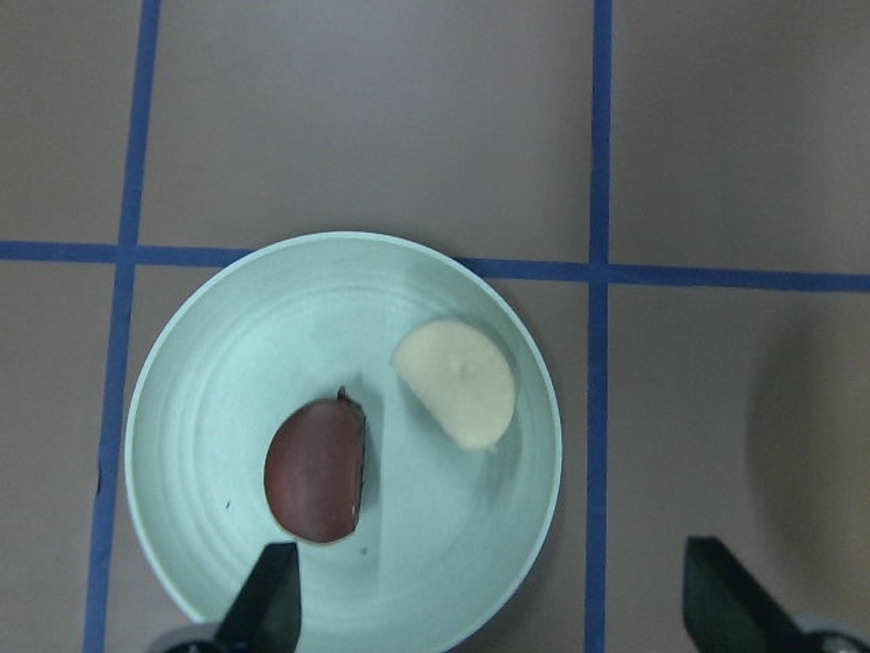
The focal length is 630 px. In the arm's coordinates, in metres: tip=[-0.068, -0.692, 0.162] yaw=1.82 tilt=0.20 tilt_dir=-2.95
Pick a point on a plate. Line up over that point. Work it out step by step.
Plate: pixel (306, 319)
Spot straight below the gripper: (461, 475)
Error right in the image ≈ -0.075 m
Error up in the image ≈ 0.077 m
Image right, in the arm's axes = (cos(yaw), sin(yaw)) = (cos(1.82), sin(1.82)) = (-0.247, 0.969)
Image up, in the arm's axes = (-sin(yaw), cos(yaw)) = (-0.969, -0.247)
Move = error right · image right + error up · image up = -0.075 · (-0.247, 0.969) + 0.077 · (-0.969, -0.247) = (-0.056, -0.092) m
Target = tip + move = (-0.068, -0.692) + (-0.056, -0.092) = (-0.124, -0.784) m
Length of the move = √((-0.056)² + (-0.092)²) = 0.108 m
Lined up to begin with (within 0.02 m)? 0.108 ≥ 0.02, so no
